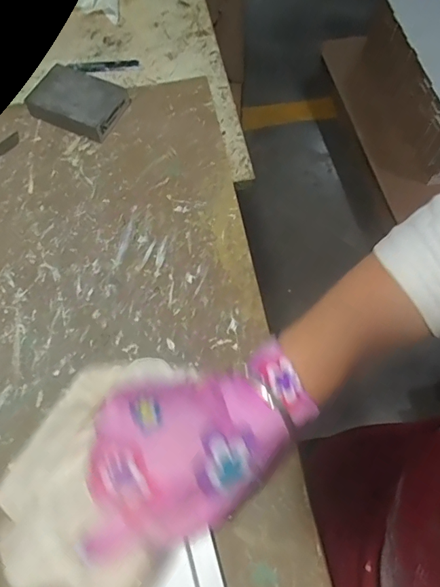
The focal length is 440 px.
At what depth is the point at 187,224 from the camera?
47.8cm

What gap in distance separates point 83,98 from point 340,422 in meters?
1.23

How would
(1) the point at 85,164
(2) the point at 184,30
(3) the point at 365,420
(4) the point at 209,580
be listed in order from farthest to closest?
(3) the point at 365,420
(2) the point at 184,30
(1) the point at 85,164
(4) the point at 209,580

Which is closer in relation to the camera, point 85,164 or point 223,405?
point 223,405

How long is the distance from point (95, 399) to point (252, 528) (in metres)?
0.17

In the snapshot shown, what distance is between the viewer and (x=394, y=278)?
289mm

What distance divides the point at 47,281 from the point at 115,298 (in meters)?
0.07

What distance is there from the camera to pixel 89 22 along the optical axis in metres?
0.63

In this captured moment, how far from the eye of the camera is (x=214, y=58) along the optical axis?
60.3 cm

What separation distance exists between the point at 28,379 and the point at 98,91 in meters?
0.34

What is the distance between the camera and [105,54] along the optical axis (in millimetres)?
611

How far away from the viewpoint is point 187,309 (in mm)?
435

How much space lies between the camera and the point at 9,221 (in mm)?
478

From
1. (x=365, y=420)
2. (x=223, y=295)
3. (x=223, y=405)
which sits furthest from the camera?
(x=365, y=420)

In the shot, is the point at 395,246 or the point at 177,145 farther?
the point at 177,145

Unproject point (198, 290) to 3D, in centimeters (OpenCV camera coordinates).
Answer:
(-2.2, -0.3, 44.3)

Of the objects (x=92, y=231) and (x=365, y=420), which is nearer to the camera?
(x=92, y=231)

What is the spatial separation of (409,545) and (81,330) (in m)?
0.32

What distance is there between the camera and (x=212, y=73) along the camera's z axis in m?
0.59

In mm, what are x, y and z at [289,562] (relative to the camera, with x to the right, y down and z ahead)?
(56, 214, 349)

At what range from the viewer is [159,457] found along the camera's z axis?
252mm

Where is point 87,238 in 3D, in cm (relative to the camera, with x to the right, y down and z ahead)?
(-14.3, -6.0, 47.0)

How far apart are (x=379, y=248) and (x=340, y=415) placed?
1187mm
